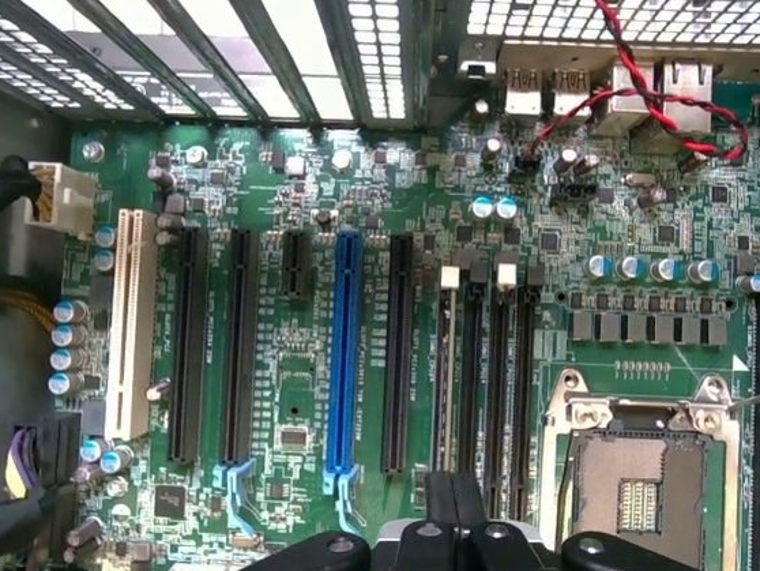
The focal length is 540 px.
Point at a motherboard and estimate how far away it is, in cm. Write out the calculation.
Pixel: (323, 319)
Opposite edges: (57, 368), (754, 358)
Apparent size = √((754 − 57)² + (368 − 358)²) = 697 px
Physical size ≈ 27.0 cm
Depth = focal length × physical size ÷ apparent size = 540 × 27.0 ÷ 697 = 20.9 cm
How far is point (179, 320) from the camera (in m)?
0.20
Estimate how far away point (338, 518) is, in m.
0.21
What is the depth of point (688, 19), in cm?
16.1
